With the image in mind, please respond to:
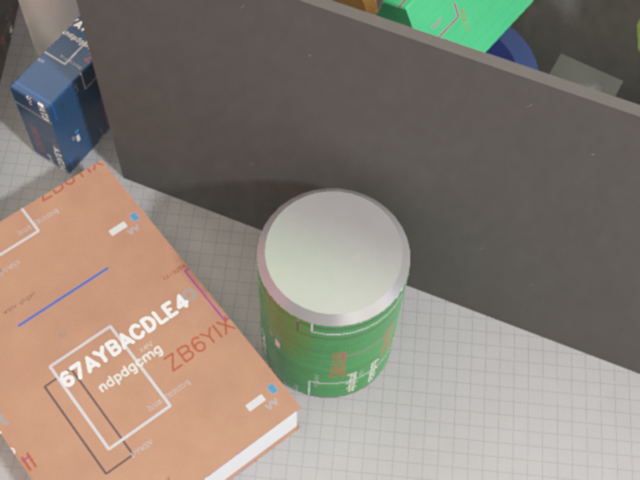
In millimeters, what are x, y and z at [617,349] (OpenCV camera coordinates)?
(164, 60, 598)

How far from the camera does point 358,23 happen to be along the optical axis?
0.45 metres

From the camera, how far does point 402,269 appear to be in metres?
0.52

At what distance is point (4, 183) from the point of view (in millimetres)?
659

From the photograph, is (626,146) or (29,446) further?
(29,446)

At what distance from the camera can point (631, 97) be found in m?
0.70

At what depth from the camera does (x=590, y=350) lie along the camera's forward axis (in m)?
0.61

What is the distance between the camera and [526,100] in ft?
1.47

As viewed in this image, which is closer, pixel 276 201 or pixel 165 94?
pixel 165 94

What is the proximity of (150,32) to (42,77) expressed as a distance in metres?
0.12

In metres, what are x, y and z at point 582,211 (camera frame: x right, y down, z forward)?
(0.120, -0.013, 0.498)

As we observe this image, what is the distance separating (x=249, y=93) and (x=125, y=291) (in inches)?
5.44

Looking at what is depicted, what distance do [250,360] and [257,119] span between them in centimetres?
12.8

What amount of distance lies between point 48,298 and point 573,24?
0.39m

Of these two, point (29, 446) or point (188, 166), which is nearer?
point (29, 446)

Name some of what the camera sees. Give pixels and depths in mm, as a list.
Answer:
- can (330,290): 510 mm

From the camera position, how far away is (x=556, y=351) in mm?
617

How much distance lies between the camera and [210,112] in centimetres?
55.5
